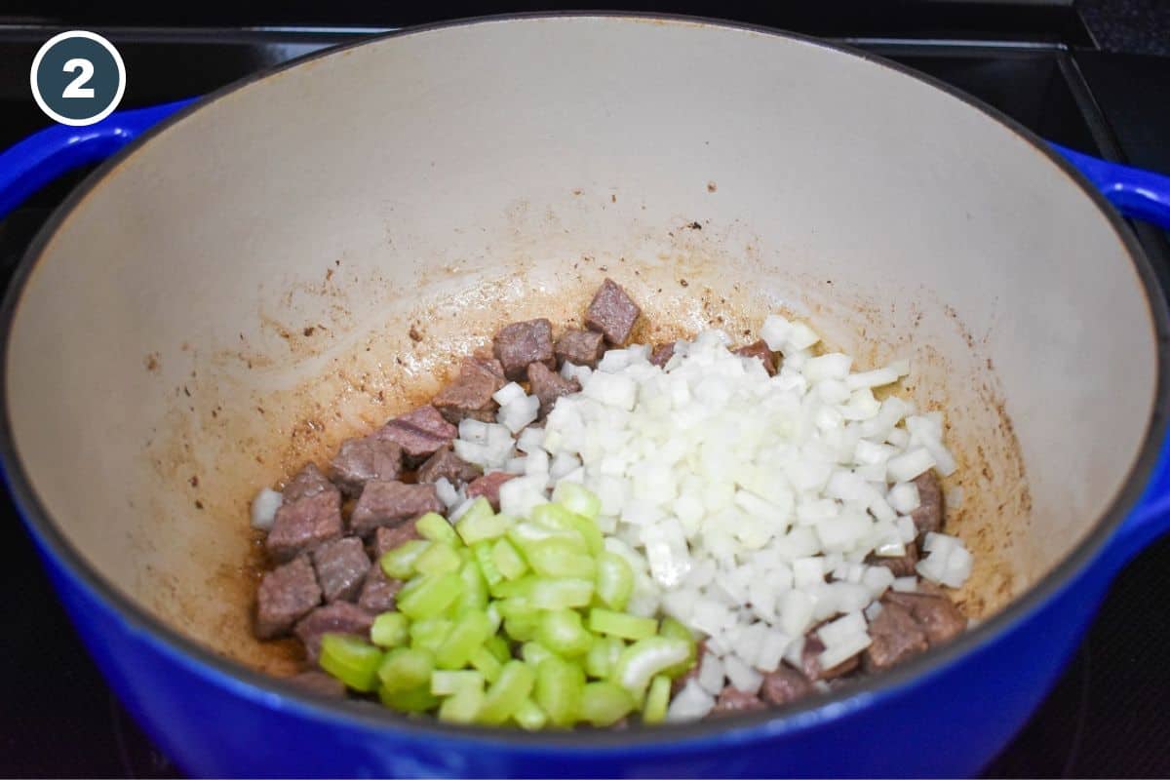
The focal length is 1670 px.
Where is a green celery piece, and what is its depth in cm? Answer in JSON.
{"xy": [560, 690], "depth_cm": 40.2}
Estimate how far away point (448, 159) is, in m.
0.517
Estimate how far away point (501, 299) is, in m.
0.548
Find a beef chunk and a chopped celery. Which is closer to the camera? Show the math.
Beef chunk: at (392, 504), depth ≈ 47.9 cm
Chopped celery: at (620, 625), depth ≈ 42.8 cm
Depths: 42.8 < 47.9
Closer to the camera: chopped celery
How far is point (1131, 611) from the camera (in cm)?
46.5
